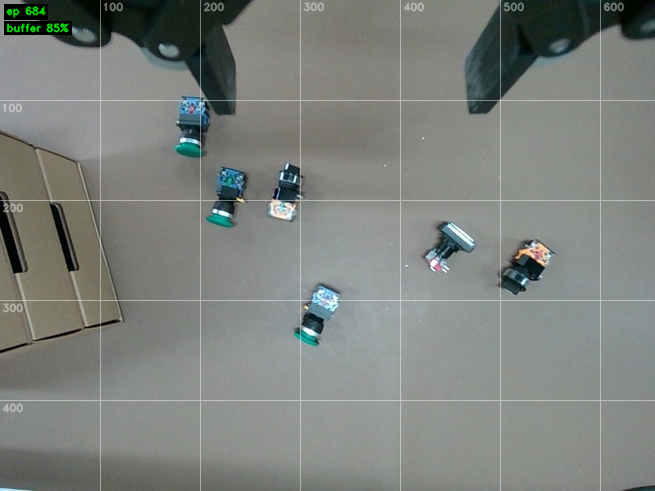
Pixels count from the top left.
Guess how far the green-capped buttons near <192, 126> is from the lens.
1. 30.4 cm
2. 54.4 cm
2
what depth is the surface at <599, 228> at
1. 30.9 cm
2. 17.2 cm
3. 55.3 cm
3
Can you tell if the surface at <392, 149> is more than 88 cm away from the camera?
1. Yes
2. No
2
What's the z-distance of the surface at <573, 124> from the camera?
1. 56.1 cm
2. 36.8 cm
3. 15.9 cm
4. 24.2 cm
1
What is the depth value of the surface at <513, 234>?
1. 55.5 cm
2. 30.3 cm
1
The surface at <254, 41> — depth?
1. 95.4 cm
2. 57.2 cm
2
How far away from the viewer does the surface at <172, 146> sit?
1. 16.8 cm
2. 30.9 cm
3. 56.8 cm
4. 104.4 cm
3
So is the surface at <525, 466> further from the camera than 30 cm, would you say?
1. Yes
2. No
1
